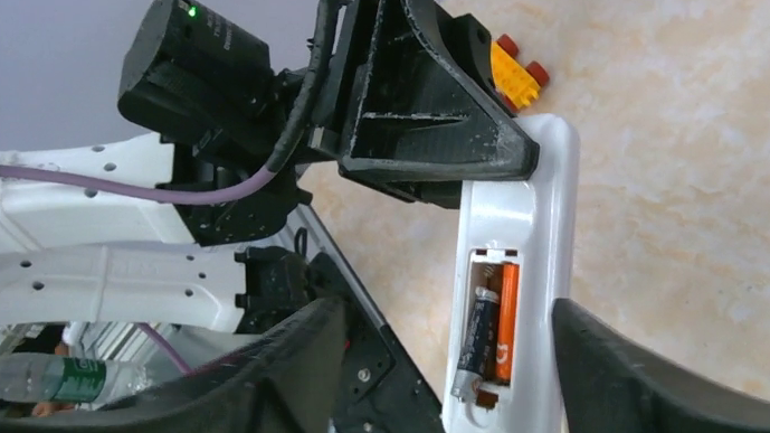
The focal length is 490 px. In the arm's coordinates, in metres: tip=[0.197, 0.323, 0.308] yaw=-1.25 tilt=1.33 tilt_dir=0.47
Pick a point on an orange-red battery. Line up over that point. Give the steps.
Orange-red battery: at (511, 269)
Going straight down, the gripper lands at: (499, 333)
Gap right in the image ≈ 0.009 m
Gap up in the image ≈ 0.022 m
Image right, in the arm's axes = (cos(yaw), sin(yaw)) = (cos(-1.25), sin(-1.25)) = (0.315, -0.949)
Image up, in the arm's axes = (-sin(yaw), cos(yaw)) = (0.949, 0.315)
Move = gap right × image right + gap up × image up = 0.009 × (0.315, -0.949) + 0.022 × (0.949, 0.315) = (0.024, -0.002) m
New position = tip + move = (0.197, 0.323) + (0.024, -0.002) = (0.221, 0.321) m
Distance to move = √(0.024² + (-0.002)²) = 0.024 m
Lined up before moving (within 0.02 m)? 0.024 ≥ 0.02, so no
